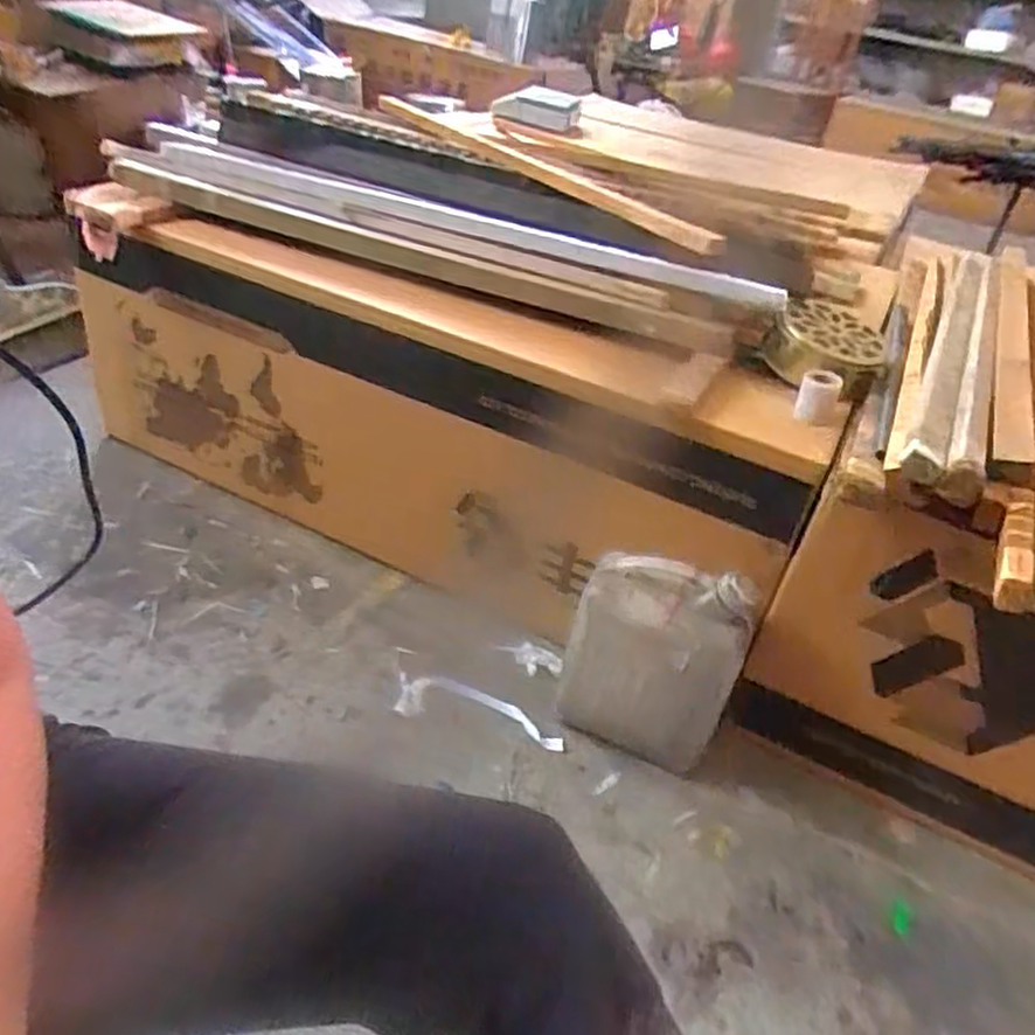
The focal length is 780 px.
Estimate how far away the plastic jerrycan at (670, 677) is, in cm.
97.7
